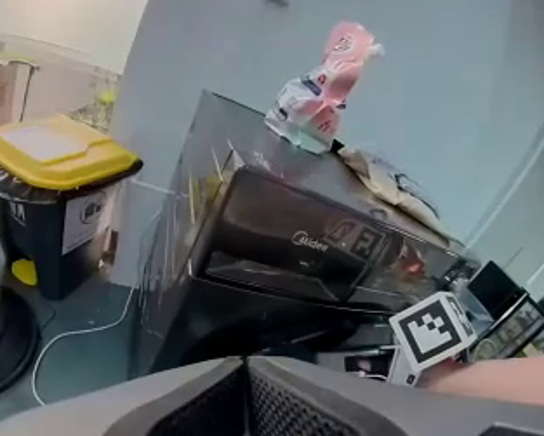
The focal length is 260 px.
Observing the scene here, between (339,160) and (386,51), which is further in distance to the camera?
(386,51)

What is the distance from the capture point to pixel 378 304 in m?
0.387

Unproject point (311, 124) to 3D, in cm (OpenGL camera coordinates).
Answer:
(7.1, 16.3, -44.7)

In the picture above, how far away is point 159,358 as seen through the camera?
332 millimetres

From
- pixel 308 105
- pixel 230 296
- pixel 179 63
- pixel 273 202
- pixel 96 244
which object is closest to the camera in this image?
pixel 273 202

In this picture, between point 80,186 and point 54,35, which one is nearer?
point 80,186

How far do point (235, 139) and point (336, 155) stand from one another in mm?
395

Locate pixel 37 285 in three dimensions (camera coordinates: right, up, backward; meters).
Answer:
(-0.837, -0.241, -0.708)

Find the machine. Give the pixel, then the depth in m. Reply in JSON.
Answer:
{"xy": [292, 249], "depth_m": 0.282}

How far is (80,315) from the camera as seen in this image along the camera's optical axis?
2.503 ft

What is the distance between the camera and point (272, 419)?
85mm

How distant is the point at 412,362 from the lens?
0.754 ft

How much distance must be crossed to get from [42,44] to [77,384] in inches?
52.68

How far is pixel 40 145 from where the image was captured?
551 mm

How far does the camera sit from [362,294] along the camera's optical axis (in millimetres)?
360

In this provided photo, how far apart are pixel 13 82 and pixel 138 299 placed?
99.8 centimetres

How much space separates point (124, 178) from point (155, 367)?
61.0 centimetres

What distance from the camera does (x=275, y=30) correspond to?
77.3 centimetres
